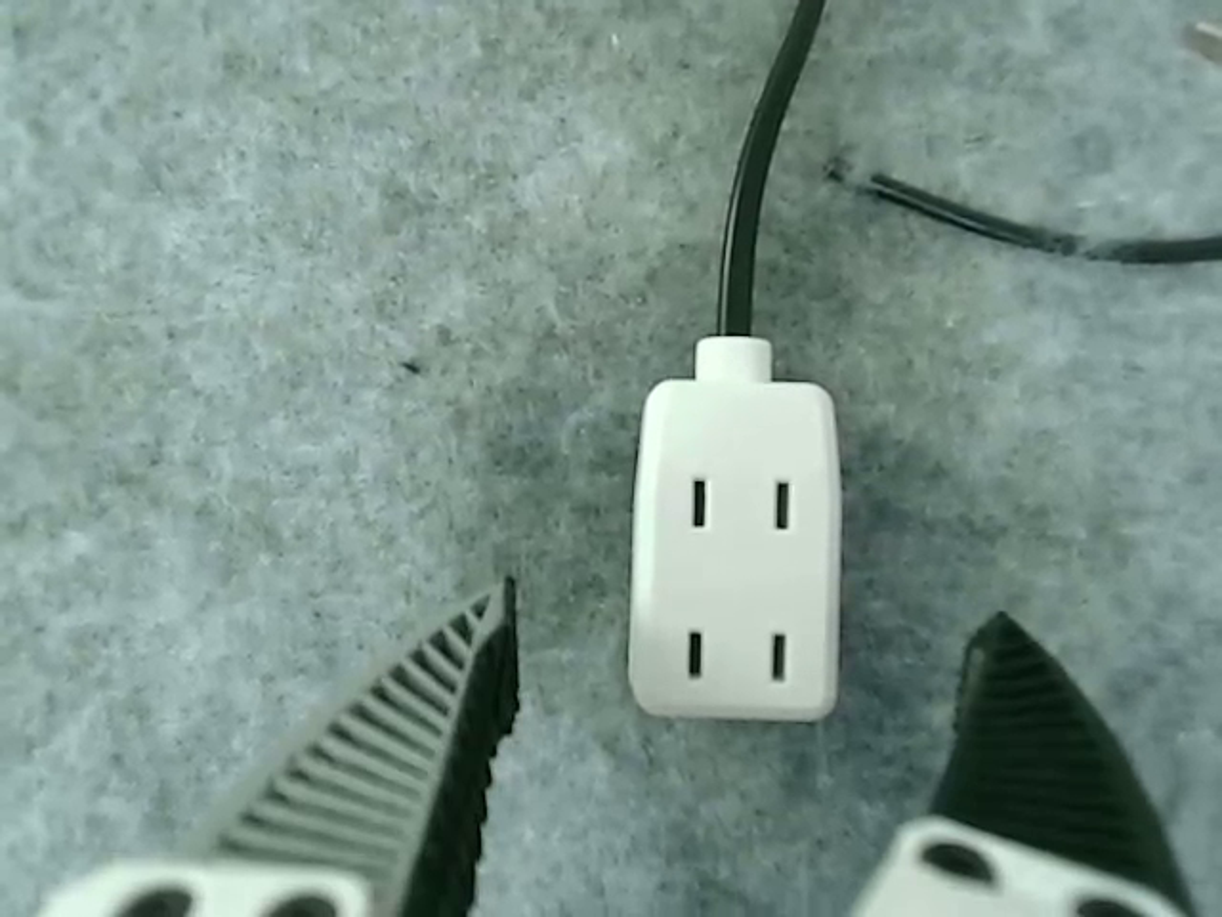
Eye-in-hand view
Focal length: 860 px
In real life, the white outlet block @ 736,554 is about 5.2 cm long.
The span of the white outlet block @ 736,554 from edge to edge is 2.8 cm.
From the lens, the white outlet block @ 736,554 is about 11.7 cm away.
